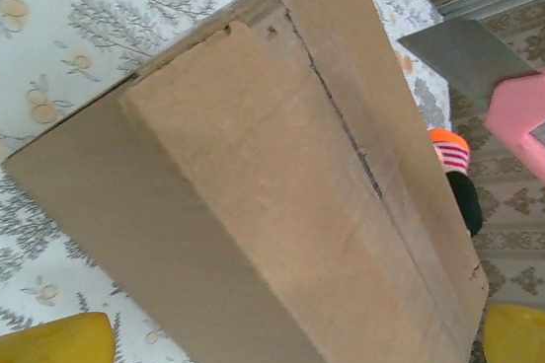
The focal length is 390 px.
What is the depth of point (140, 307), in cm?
24.9
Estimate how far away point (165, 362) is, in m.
0.262
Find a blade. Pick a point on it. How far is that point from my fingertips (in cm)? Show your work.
Where the fingertips would meet: at (295, 327), depth: about 9.4 cm
Blade: at (461, 54), depth: about 11.2 cm
Ahead = object depth - fingertip depth = 11.2 - 9.4 = 1.8 cm
Right of the fingertips: about 4.9 cm
Down from the fingertips: about -7.3 cm
Total distance = sqrt(ahead^2 + right^2 + down^2) = sqrt(1.8^2 + 4.9^2 + (-7.3)^2) = 9.0 cm
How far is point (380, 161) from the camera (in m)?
0.172
